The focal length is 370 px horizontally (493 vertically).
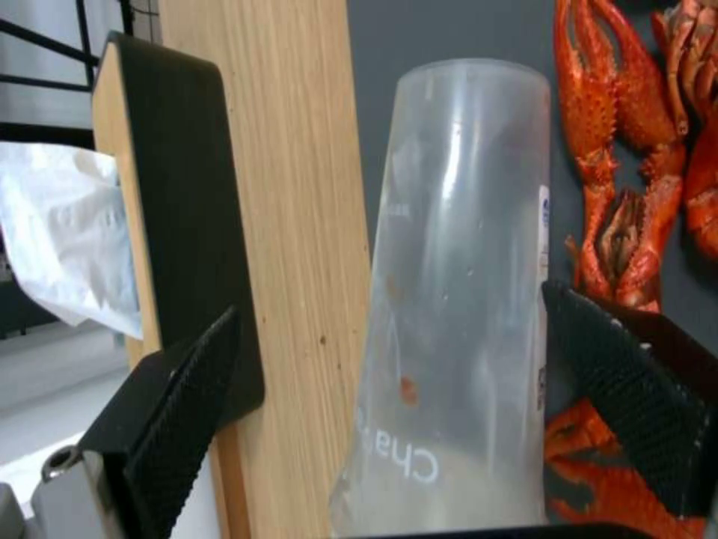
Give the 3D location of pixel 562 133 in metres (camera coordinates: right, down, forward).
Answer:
(0.086, -0.044, 0.152)

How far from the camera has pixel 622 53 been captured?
0.13 meters

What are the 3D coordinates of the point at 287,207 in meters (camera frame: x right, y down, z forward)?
(-0.056, -0.038, 0.287)

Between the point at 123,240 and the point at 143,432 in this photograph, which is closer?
the point at 143,432

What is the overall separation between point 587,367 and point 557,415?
0.07 meters

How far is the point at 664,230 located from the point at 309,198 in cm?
20.4

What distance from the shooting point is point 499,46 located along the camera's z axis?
16.9cm

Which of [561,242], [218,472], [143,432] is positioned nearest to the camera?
[143,432]

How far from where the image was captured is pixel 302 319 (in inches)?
11.50

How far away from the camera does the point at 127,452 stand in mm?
67

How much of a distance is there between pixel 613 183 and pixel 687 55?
0.118ft

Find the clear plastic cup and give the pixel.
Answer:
(457, 299)

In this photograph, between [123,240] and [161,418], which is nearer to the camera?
[161,418]

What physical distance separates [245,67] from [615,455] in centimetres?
30.8

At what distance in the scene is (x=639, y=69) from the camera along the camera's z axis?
127mm

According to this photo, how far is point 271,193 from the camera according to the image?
0.976 feet

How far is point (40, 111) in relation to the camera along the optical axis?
177.9 cm

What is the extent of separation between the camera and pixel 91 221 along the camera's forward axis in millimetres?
259
